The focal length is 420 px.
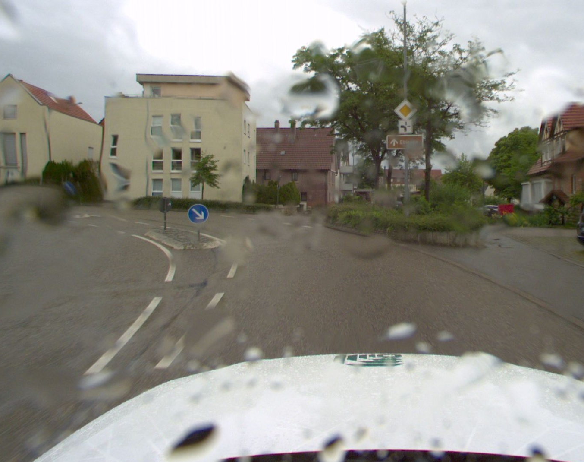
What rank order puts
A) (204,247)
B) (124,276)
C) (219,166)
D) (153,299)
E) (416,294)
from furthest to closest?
(219,166) > (204,247) > (124,276) > (153,299) > (416,294)

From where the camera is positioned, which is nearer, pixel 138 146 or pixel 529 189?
pixel 529 189

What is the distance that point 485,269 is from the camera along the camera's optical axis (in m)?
7.92

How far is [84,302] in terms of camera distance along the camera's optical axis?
23.0 ft

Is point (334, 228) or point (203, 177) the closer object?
point (334, 228)

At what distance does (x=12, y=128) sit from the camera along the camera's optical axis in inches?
1582

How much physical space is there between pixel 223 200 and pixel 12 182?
20.0 m

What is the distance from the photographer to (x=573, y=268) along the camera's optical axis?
908 cm

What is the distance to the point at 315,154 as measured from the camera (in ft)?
168

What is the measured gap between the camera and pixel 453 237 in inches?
513

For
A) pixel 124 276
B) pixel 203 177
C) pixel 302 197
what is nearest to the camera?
pixel 124 276

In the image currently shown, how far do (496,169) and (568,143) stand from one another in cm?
2316

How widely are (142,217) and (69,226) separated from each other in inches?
362

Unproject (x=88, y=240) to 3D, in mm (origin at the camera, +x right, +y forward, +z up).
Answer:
(-6886, 16115, -245)

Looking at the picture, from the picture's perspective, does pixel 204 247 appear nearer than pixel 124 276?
No

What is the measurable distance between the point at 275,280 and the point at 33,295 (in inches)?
152

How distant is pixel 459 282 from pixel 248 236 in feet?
32.8

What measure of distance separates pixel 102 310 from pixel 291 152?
47066mm

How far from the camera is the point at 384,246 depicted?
39.1 feet

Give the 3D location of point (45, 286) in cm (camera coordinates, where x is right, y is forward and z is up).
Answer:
(-431, 854, -94)

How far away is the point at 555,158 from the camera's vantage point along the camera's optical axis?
30038mm

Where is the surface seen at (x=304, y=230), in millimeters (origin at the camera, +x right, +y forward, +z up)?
(669, 17712, 25)

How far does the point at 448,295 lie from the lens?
6162 mm
